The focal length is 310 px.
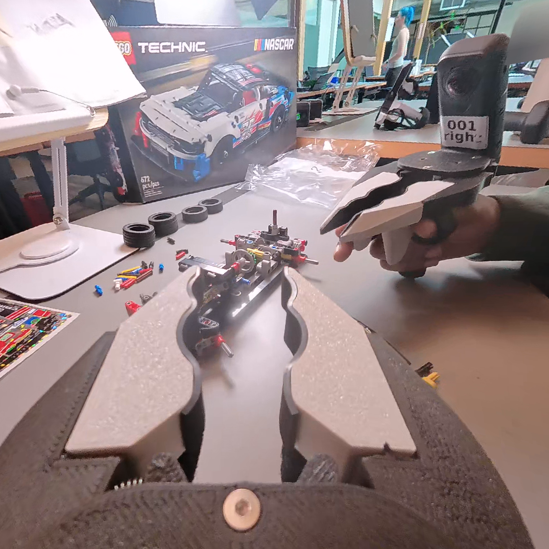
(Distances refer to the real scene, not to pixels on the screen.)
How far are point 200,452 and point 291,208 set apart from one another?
0.442 m

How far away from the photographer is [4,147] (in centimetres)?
30.3

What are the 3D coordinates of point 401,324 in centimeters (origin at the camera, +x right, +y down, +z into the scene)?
(11.2, 4.7, 28.9)

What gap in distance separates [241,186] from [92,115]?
0.973 ft

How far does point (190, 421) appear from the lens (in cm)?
6.8

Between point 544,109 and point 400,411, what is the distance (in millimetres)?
734

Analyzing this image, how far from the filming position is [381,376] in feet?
0.266

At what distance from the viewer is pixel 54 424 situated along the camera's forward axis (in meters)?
0.060

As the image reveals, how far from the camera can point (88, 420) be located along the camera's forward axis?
0.202 ft

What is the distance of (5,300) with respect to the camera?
12.24 inches

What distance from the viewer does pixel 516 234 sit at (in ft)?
1.010

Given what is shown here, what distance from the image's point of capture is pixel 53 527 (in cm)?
4.1

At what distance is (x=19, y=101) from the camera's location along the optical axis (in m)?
0.318

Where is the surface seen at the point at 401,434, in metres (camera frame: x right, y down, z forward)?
(0.027, 0.035, 0.066)

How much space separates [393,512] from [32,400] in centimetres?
26.0

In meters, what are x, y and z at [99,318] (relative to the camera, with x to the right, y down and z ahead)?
(-0.175, 0.045, 0.288)
